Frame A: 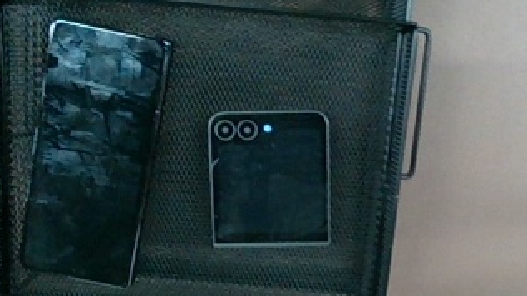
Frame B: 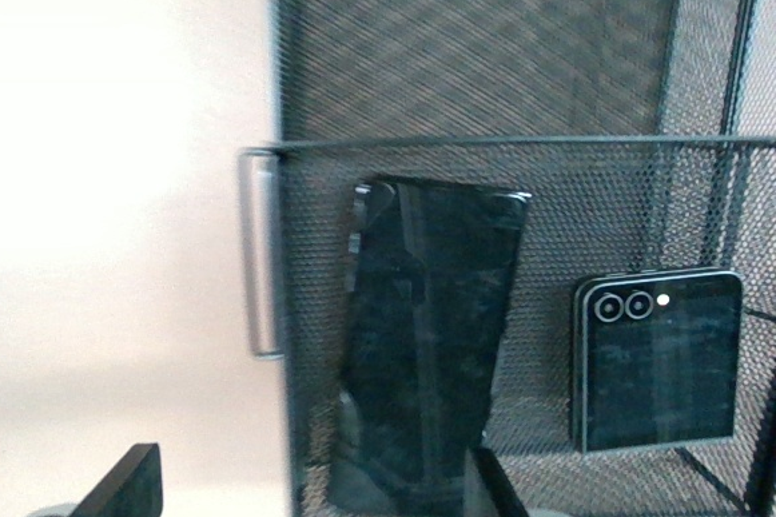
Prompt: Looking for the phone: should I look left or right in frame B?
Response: Right

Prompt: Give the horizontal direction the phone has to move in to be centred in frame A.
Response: Right

